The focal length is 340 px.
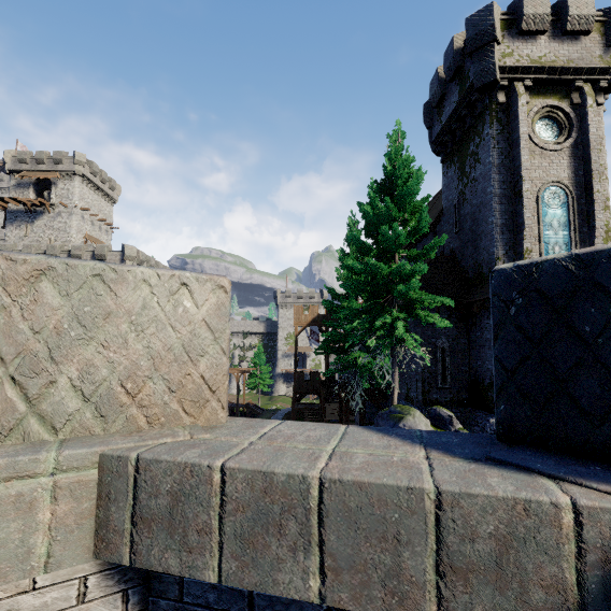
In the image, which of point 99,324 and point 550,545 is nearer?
point 550,545

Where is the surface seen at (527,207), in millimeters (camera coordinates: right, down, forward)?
(10478, -4607, 16437)

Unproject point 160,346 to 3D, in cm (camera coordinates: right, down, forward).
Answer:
(-89, 26, 212)

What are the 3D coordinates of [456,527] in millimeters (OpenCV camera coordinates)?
(559, 825, 1259)

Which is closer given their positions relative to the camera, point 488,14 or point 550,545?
point 550,545

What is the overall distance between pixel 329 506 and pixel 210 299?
57.3 inches

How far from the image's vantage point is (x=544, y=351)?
69.6 inches

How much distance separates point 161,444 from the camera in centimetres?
178

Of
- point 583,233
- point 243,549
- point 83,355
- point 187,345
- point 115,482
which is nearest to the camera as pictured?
point 243,549

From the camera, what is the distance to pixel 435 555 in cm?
127

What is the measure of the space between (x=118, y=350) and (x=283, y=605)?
157 cm

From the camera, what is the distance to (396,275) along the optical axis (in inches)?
574

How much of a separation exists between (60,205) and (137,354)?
199 feet

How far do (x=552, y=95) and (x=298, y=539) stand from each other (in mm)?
23482

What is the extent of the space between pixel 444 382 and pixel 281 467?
757 inches

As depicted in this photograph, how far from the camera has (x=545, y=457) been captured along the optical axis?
1589 mm

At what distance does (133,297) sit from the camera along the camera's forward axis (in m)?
2.07

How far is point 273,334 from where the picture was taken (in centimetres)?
7732

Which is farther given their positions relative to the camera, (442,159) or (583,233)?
(442,159)

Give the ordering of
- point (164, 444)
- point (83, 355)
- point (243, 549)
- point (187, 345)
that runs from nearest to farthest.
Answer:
point (243, 549), point (164, 444), point (83, 355), point (187, 345)

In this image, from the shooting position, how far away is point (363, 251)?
15753 mm

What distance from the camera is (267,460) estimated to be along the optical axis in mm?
1549

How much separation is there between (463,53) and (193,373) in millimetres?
24155
